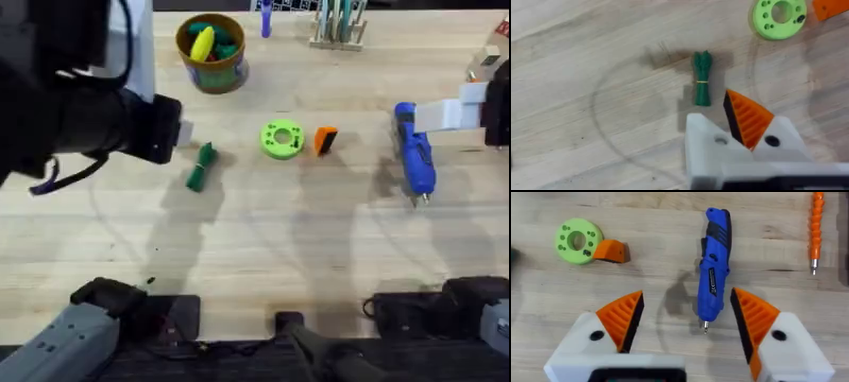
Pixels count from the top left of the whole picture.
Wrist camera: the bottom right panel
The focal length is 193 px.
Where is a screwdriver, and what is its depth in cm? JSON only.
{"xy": [714, 266], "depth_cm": 33.8}
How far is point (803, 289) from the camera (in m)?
0.372
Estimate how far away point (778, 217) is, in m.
0.372
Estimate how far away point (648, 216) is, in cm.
38.5
